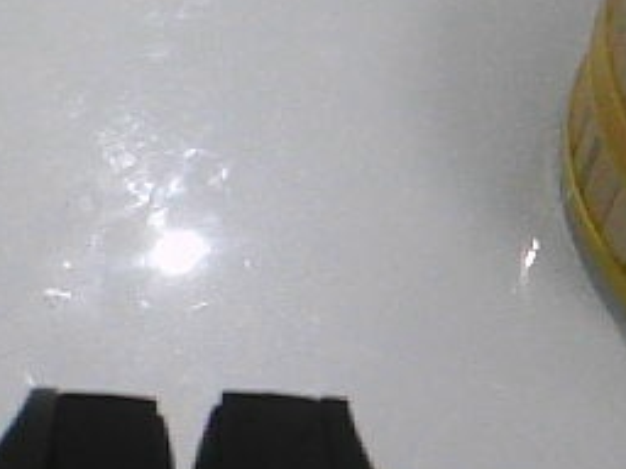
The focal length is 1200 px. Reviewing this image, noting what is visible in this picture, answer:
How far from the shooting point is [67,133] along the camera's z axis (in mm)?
502

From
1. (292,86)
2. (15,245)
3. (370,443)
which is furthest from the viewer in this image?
(292,86)

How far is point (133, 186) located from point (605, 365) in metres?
0.195

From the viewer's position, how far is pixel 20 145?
0.499 meters

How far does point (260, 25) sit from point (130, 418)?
44.0cm

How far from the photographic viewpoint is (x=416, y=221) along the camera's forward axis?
0.484m

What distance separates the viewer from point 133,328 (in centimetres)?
45.6

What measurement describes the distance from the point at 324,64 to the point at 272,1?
4.3 centimetres

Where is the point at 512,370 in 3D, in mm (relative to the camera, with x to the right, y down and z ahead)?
(73, 50, 453)

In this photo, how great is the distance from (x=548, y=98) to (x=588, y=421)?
14.4cm

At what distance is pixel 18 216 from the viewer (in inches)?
18.92

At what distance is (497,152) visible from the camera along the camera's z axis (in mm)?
502

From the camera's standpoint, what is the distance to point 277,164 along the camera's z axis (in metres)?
0.497

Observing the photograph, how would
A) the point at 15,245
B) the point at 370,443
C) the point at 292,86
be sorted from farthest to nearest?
the point at 292,86
the point at 15,245
the point at 370,443

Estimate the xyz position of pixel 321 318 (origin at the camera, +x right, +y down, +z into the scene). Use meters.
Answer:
(0.003, 0.032, 0.461)

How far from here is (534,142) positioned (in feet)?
1.656

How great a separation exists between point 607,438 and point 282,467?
14.08 inches

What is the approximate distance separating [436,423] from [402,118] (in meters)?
0.136

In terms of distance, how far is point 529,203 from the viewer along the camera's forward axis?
1.606ft

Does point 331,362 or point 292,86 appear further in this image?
point 292,86

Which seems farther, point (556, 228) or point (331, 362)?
point (556, 228)

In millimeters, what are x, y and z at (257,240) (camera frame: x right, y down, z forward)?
(-22, 2, 477)
